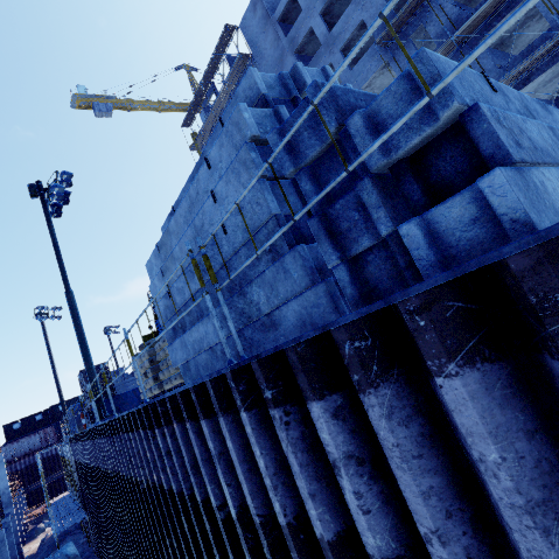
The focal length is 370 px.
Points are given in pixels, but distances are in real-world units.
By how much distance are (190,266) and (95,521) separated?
1875 cm

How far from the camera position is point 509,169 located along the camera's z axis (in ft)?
5.82

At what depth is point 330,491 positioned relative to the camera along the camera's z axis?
2.62m

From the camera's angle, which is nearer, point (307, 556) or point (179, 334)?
point (307, 556)

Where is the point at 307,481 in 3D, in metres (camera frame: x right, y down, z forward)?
(0.19, 1.36, 2.66)

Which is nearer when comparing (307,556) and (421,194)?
(421,194)

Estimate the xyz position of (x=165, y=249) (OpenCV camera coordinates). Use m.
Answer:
(-1.78, -0.49, 5.73)

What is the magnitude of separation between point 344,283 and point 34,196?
1901 centimetres

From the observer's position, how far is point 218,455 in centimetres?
388

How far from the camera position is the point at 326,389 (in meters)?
2.34

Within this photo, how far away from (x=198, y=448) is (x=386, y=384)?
3063 mm

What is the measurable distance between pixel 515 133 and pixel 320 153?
3.79 ft

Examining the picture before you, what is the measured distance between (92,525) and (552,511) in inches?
958

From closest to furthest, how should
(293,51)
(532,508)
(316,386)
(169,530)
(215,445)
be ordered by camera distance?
(532,508)
(316,386)
(215,445)
(169,530)
(293,51)

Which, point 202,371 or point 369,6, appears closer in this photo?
point 202,371

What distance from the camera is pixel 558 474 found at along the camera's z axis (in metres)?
1.46

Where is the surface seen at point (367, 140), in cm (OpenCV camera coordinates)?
(53, -84, 221)

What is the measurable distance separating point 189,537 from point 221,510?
5.38 ft

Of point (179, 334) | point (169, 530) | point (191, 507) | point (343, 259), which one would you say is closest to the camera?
point (343, 259)

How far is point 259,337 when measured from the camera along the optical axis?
13.3ft

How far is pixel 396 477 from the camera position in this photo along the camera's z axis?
1.97m

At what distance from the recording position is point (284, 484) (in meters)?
3.03

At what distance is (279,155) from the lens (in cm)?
274
